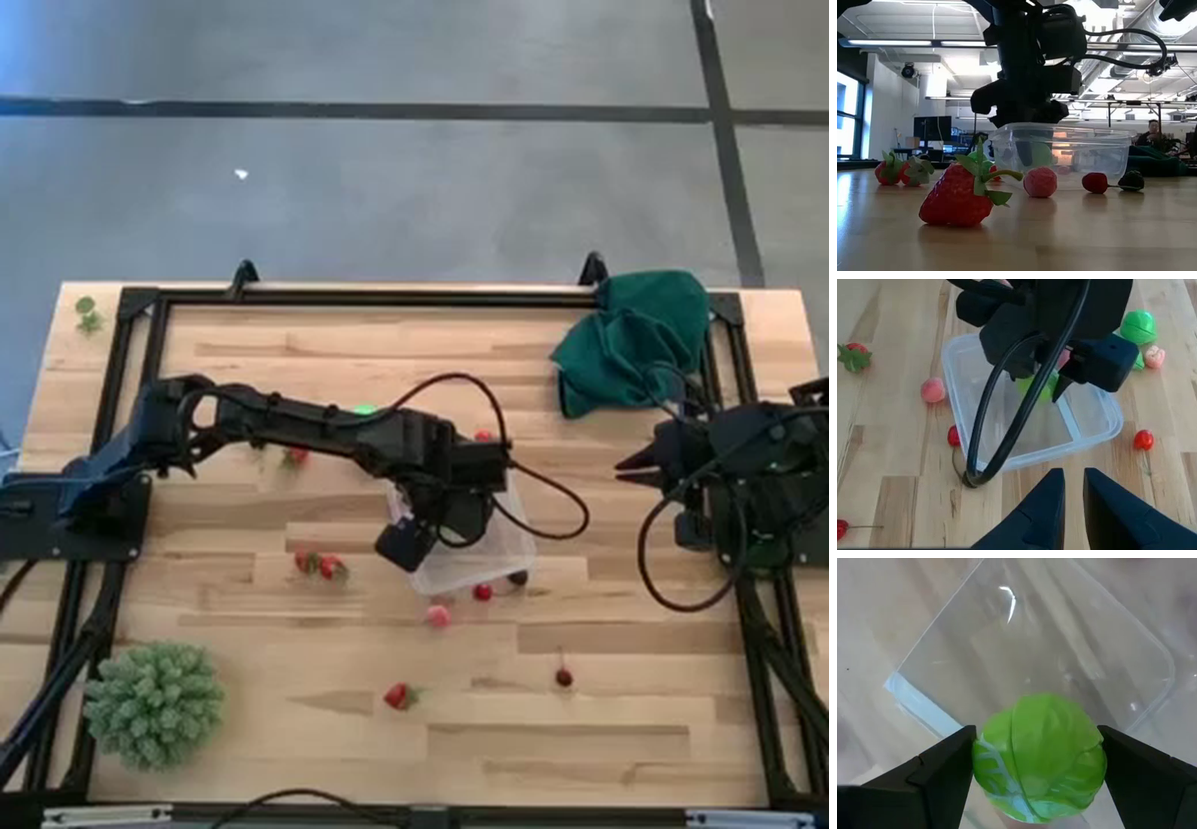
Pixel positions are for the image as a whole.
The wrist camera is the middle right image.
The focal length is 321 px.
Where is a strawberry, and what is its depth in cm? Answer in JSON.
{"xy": [852, 357], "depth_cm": 39.9}
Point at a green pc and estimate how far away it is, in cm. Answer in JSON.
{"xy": [1138, 324], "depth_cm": 45.4}
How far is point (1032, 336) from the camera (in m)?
0.254
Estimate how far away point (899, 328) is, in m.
0.443
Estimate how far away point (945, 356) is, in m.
0.409
